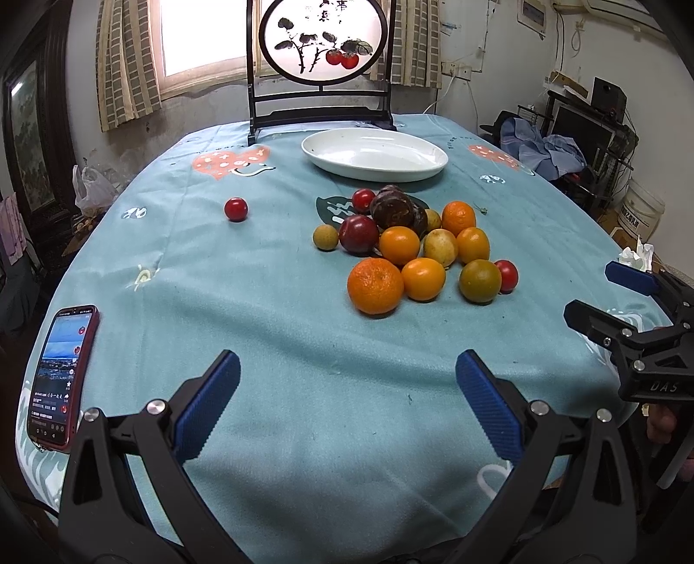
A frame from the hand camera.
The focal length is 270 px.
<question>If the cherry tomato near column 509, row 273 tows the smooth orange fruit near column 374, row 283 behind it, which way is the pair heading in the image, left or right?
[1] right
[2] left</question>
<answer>1</answer>
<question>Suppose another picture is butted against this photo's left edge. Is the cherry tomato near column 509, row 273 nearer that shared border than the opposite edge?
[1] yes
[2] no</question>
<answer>2</answer>
